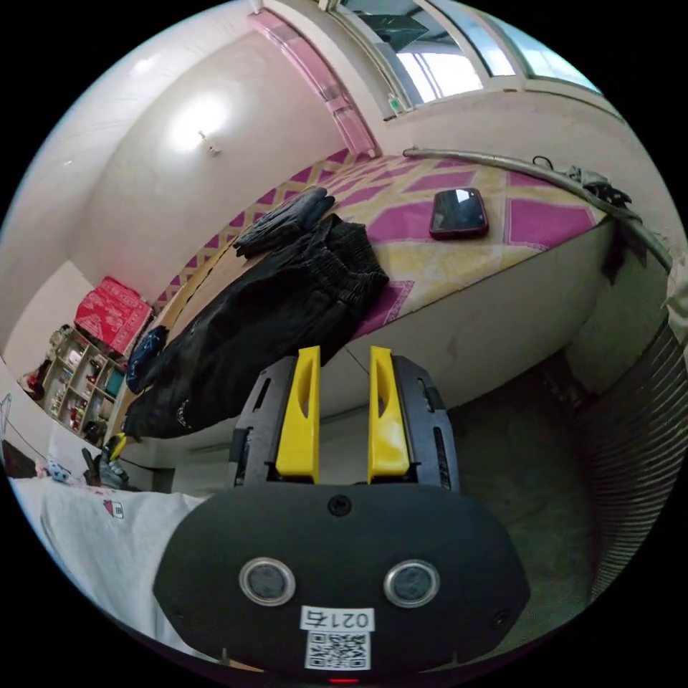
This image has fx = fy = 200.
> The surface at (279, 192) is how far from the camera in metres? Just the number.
1.59
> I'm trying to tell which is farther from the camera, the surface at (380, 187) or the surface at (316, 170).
surface at (316, 170)
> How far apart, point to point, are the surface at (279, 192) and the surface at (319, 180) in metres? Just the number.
0.41
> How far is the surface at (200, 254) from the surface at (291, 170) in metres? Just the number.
1.42
